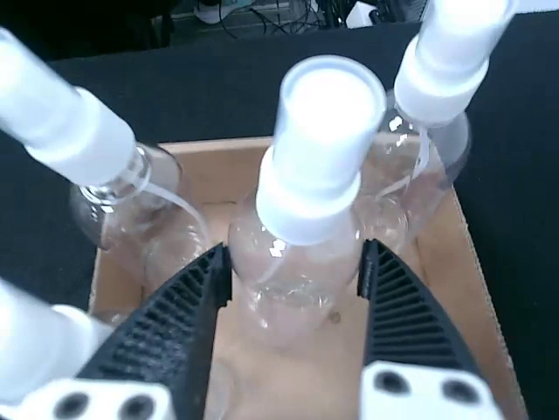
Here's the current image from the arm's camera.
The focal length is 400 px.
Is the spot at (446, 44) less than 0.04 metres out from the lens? no
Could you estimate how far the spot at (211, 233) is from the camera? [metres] 0.220
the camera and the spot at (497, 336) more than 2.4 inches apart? yes
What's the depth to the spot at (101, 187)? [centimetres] 11.6
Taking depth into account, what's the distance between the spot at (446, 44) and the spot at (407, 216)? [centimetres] 8.7
